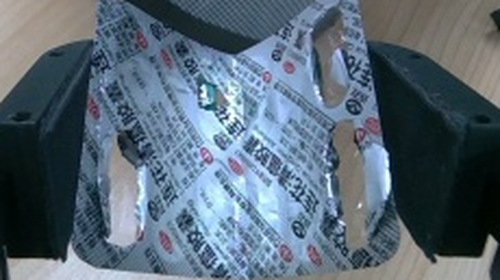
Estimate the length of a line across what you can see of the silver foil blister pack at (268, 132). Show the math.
Actual size ≈ 6.0 cm
Endpoints: (85, 141), (378, 128)
Size in pixels = √((378 - 85)² + (141 - 128)²) = 293 px
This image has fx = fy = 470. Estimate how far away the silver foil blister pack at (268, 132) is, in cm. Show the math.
Distance from the camera = focal length · actual size / size in pixels = 470 · 6.0 / 293 = 9.6 cm
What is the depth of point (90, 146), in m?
0.096
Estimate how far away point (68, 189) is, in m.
0.088
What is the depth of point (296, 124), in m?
0.102
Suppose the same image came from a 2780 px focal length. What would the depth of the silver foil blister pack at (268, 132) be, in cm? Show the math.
Distance from the camera = focal length · actual size / size in pixels = 2780 · 6.0 / 293 = 56.9 cm
